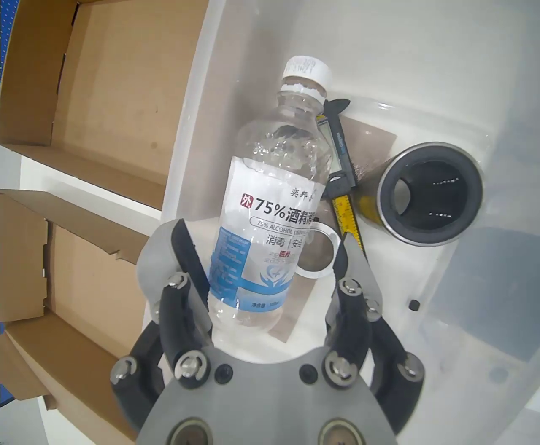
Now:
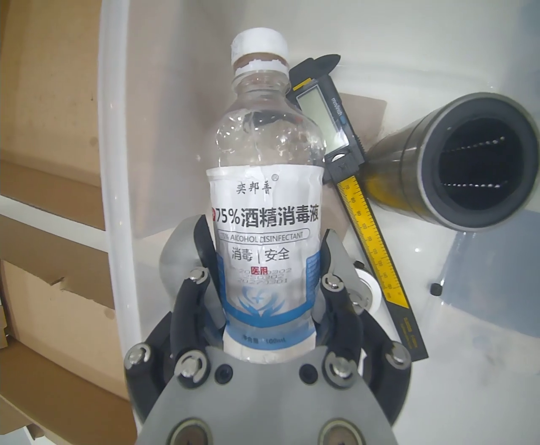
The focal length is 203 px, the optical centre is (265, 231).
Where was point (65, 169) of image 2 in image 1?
[126, 165]
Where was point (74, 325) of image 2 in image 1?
[109, 300]
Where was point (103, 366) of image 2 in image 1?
[129, 341]
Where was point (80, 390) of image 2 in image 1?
[104, 361]
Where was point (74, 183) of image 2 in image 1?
[133, 177]
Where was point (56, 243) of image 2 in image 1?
[111, 225]
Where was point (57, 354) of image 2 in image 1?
[88, 327]
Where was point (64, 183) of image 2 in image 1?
[125, 177]
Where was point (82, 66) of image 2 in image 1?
[150, 84]
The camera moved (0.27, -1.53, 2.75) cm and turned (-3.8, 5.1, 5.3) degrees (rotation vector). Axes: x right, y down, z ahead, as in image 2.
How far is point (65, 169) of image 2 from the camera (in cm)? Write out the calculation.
Same point in image 1: (126, 165)
Lens distortion: too large to triangulate
Depth ≈ 18.5 cm
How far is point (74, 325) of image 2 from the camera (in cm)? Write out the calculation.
Same point in image 1: (109, 300)
Lens distortion: too large to triangulate
Depth ≈ 22.9 cm
